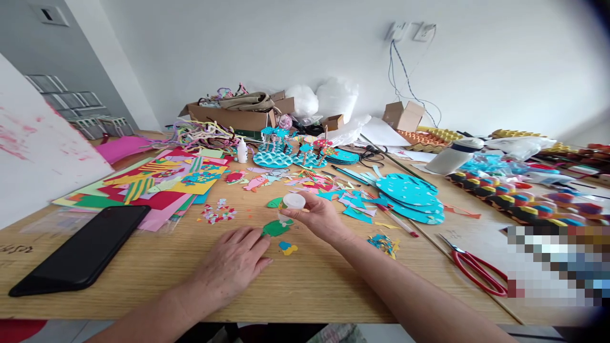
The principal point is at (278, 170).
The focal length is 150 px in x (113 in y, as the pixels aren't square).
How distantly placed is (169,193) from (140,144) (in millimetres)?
386

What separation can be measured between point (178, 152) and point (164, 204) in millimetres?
269

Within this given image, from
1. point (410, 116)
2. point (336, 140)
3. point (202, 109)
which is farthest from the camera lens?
point (410, 116)

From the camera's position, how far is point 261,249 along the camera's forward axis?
0.23 meters

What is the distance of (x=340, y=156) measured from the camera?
0.61 metres

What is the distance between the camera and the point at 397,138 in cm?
86.4

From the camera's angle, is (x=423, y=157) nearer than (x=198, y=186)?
No

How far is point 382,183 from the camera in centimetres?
46.1

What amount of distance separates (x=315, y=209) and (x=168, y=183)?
0.36 m

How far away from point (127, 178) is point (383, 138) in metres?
1.17

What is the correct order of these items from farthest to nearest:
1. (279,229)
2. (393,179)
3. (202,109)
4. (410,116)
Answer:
1. (410,116)
2. (202,109)
3. (393,179)
4. (279,229)

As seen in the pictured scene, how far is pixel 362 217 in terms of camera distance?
13.45 inches

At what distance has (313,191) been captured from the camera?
417 millimetres

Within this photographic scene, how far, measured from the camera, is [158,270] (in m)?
0.21

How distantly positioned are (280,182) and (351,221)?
0.704ft

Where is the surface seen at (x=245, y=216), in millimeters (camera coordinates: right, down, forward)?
(-69, 129, 316)

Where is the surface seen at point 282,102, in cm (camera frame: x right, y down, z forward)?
(2.4, -50.0, 82.1)

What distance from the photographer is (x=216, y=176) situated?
40.3cm

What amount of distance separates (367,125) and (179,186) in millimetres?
1215

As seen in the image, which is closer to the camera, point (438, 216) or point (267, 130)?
point (438, 216)

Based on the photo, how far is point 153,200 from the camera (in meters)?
0.32

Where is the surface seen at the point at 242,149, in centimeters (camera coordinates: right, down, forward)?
(-11.8, -9.3, 48.7)

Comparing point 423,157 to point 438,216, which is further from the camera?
point 423,157
